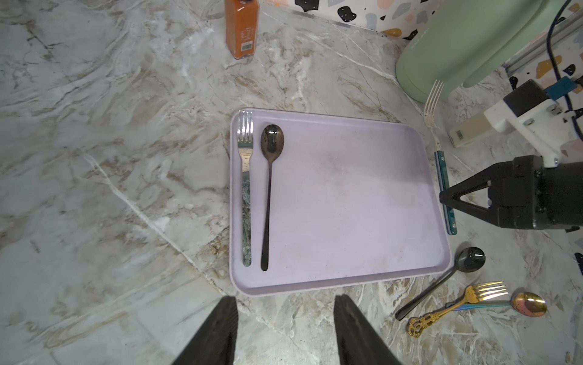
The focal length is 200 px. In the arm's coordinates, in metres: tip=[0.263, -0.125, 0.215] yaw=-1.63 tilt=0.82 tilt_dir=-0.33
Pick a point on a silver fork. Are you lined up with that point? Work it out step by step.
Silver fork: at (245, 189)
Spot straight below the gripper: (249, 273)
Offset right in the picture ≈ -0.012 m
Offset up in the picture ≈ 0.106 m
Picture right, in the arm's axes = (cos(yaw), sin(yaw)) = (cos(-1.63), sin(-1.63)) = (-0.059, -0.998)
Picture up, in the arm's axes = (-sin(yaw), cos(yaw)) = (0.998, -0.059)
Move = offset right × picture right + offset up × picture up = -0.012 × (-0.059, -0.998) + 0.106 × (0.998, -0.059) = (0.106, 0.006) m
New position = tip + move = (0.263, -0.125) + (0.106, 0.006) = (0.369, -0.119) m
Distance to move = √(0.106² + 0.006²) = 0.106 m
Lined up (within 0.02 m)? 0.106 ≥ 0.02, so no
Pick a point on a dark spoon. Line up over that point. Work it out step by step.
Dark spoon: at (268, 195)
Spot straight below the gripper: (249, 273)
Offset right in the picture ≈ 0.022 m
Offset up in the picture ≈ 0.101 m
Picture right, in the arm's axes = (cos(yaw), sin(yaw)) = (cos(-1.63), sin(-1.63)) = (-0.059, -0.998)
Picture up, in the arm's axes = (-sin(yaw), cos(yaw)) = (0.998, -0.059)
Move = offset right × picture right + offset up × picture up = 0.022 × (-0.059, -0.998) + 0.101 × (0.998, -0.059) = (0.100, -0.028) m
New position = tip + move = (0.263, -0.125) + (0.100, -0.028) = (0.363, -0.153) m
Distance to move = √(0.100² + (-0.028)²) = 0.104 m
Lined up before moving (within 0.02 m)? 0.104 ≥ 0.02, so no
